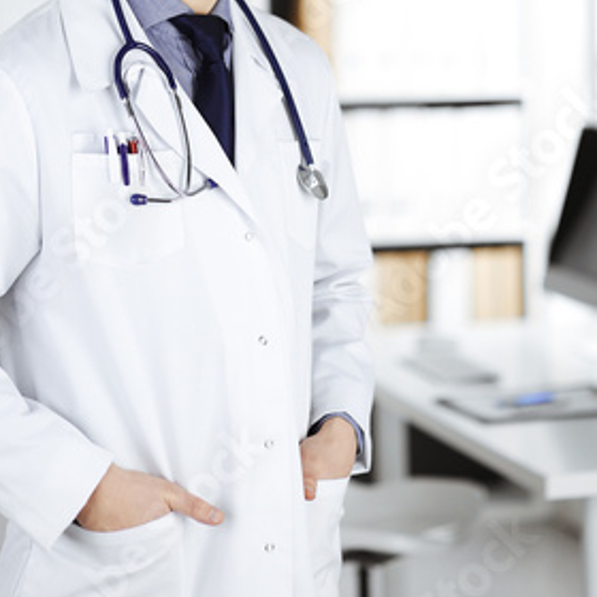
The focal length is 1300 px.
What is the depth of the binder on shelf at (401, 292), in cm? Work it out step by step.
Endpoints: (401, 250), (401, 325)
Actual size ≈ 22.9 cm
Apparent size = 325 - 250 = 75 px
Distance = focal length × actual size / apparent size = 1300 × 22.9 / 75 = 396.9 cm
